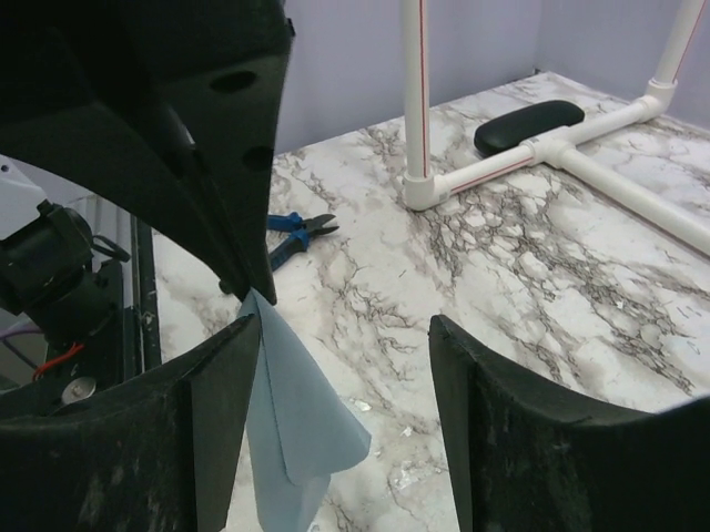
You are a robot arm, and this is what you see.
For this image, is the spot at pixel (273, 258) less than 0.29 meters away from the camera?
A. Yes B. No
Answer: B. No
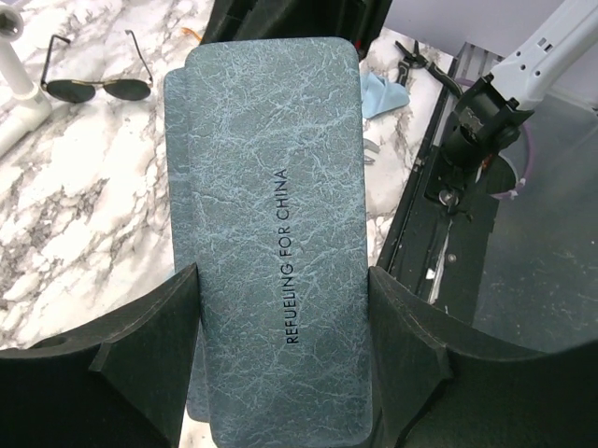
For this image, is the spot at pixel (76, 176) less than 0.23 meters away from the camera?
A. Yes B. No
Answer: B. No
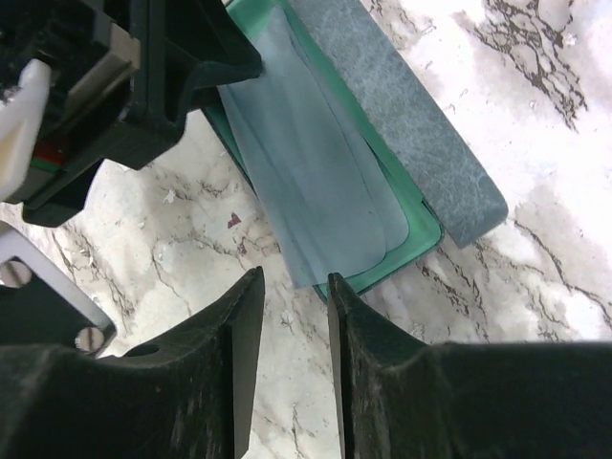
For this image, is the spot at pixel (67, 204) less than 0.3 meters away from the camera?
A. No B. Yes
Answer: B. Yes
